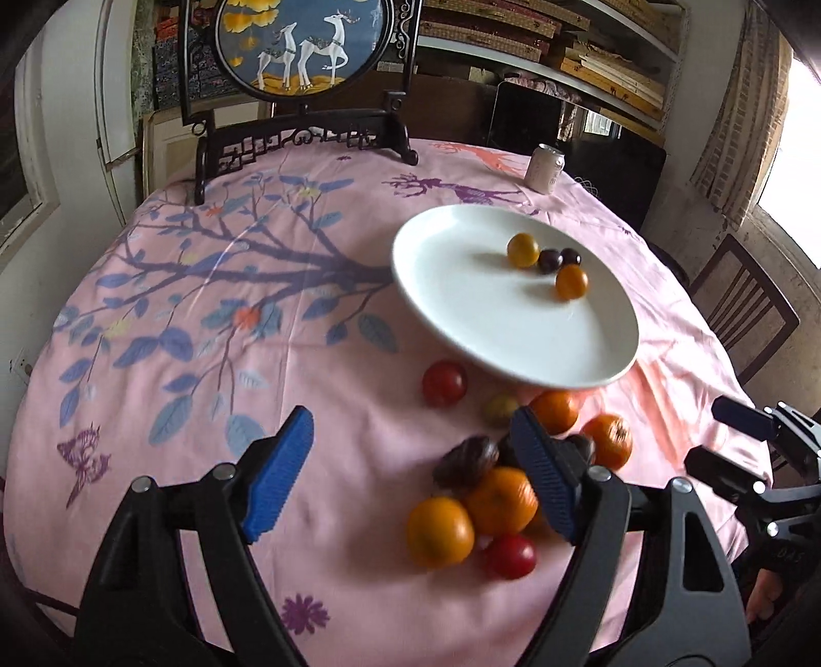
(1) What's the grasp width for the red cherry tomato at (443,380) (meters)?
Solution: 0.029
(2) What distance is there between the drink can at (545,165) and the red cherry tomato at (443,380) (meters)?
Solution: 0.495
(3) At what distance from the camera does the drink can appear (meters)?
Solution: 0.490
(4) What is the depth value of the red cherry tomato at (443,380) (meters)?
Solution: 0.200
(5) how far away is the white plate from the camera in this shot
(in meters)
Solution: 0.274
